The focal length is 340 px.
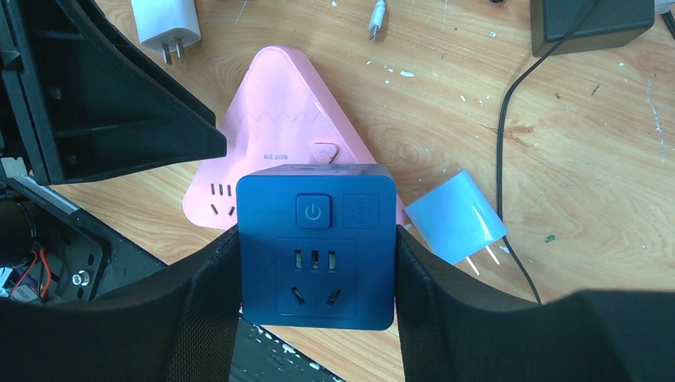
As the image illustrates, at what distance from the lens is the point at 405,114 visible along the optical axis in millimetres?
221

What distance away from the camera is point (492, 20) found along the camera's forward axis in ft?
0.67

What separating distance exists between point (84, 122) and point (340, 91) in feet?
0.48

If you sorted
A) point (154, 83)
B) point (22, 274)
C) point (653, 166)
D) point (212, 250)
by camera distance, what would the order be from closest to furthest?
point (212, 250) → point (154, 83) → point (653, 166) → point (22, 274)

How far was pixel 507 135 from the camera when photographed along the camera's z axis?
0.20m

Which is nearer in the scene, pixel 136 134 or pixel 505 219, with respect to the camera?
pixel 136 134

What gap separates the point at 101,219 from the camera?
1.001ft

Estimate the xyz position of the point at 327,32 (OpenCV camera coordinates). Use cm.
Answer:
(-0.5, -10.7, 23.3)

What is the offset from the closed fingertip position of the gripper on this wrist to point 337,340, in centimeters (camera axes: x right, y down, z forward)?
(0.8, 8.9, 9.6)

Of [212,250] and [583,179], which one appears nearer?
[212,250]

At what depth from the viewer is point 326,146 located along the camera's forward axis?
195 millimetres

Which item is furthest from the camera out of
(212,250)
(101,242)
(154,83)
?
(101,242)

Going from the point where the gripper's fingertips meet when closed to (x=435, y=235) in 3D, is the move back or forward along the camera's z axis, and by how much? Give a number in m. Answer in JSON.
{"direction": "forward", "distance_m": 0.045}

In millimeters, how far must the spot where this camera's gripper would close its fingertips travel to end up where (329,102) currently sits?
92

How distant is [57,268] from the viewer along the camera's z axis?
1.026 ft

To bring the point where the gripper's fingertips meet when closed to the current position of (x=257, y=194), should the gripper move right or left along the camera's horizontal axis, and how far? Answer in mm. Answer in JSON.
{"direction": "left", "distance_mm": 22}

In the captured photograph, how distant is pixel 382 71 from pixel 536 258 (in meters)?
0.15

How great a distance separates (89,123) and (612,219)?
275 mm

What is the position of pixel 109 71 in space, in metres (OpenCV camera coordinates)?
(-0.099, -0.052, 0.150)

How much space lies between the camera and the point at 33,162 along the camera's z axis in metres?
0.14

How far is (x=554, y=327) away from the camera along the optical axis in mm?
43

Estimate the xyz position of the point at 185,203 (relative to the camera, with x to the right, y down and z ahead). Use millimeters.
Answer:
(-104, 10, 238)

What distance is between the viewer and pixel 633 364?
1.26 inches

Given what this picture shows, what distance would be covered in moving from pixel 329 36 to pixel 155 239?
0.22m

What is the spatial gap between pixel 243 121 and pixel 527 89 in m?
0.17

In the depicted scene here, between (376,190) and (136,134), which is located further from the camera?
(136,134)

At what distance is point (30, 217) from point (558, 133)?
16.79 inches
